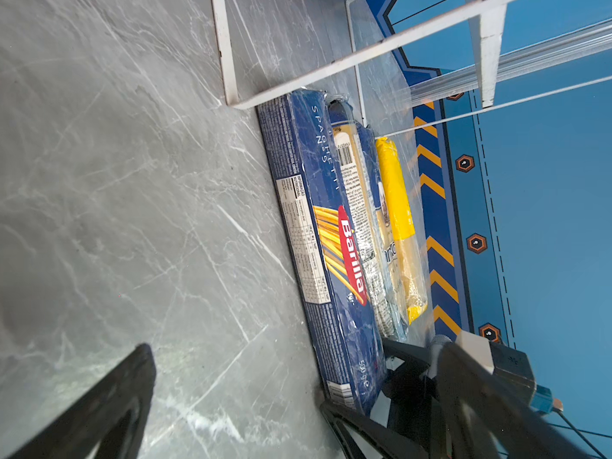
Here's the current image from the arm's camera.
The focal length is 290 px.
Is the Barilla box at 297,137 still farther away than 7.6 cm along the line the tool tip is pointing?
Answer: yes
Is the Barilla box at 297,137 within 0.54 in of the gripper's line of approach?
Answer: no
